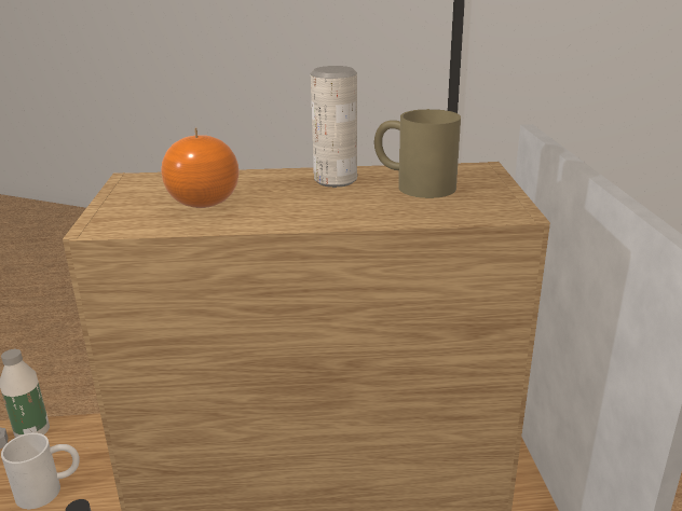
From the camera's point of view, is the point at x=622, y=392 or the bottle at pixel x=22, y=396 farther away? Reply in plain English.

From the camera's viewpoint, the farther of the bottle at pixel x=22, y=396 and the point at x=622, y=392 is the bottle at pixel x=22, y=396.

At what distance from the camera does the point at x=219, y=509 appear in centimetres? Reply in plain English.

The z-distance from the camera to the point at x=219, y=509 is 84.4cm.

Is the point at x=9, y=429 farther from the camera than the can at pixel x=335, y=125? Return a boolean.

true

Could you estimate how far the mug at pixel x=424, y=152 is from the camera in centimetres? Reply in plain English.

The mug at pixel x=424, y=152 has a depth from the camera of 74.2cm.

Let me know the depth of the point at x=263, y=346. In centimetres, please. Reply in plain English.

The point at x=263, y=346 appears at a camera distance of 74.0cm.

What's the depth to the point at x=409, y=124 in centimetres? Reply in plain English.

The point at x=409, y=124 lies at roughly 73.9cm from the camera.

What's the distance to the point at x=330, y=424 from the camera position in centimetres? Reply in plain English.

The distance from the camera to the point at x=330, y=424 is 79.3cm.

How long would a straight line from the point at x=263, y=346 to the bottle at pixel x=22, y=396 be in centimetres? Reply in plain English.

The direct distance between the point at x=263, y=346 and the bottle at pixel x=22, y=396 works out to 60.2cm.

